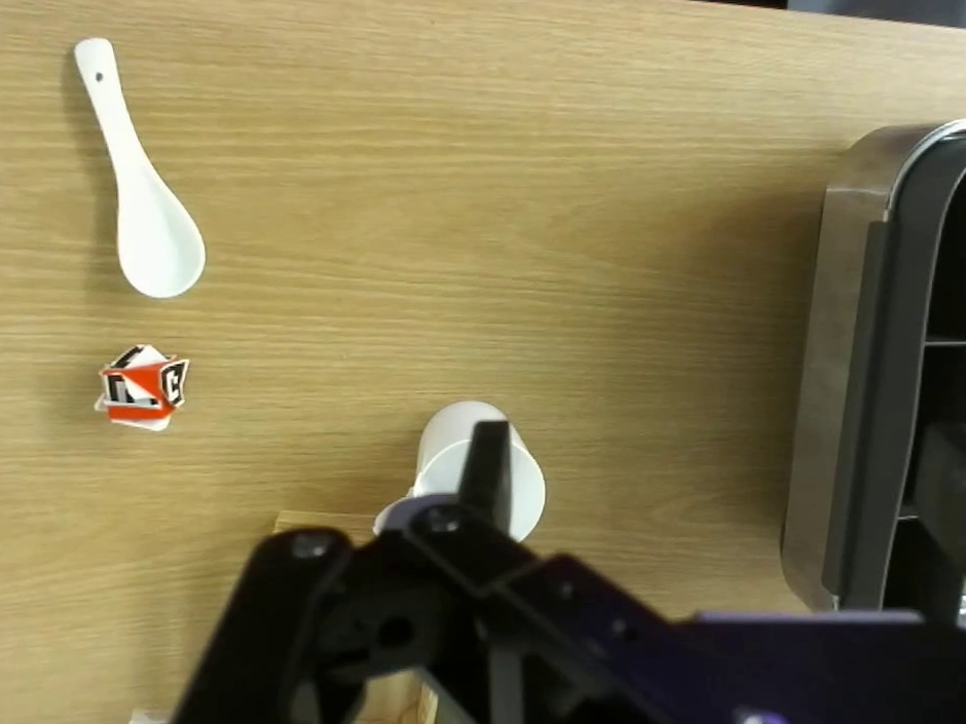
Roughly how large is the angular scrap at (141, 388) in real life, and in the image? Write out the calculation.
Physical span: about 4.7 cm
Opposite edges: (137, 427), (147, 345)
Span in pixels = sqrt((147 - 137)^2 + (427 - 345)^2) = 83 px
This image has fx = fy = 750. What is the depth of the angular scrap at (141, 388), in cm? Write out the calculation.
Distance = focal length * physical span / span in pixels = 750 * 4.7 / 83 = 42.5 cm
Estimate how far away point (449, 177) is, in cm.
45.0
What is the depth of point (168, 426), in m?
0.452
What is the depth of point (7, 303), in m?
0.420
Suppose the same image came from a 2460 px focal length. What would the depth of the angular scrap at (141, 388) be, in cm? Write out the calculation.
Distance = focal length * physical span / span in pixels = 2460 * 4.7 / 83 = 139.3 cm
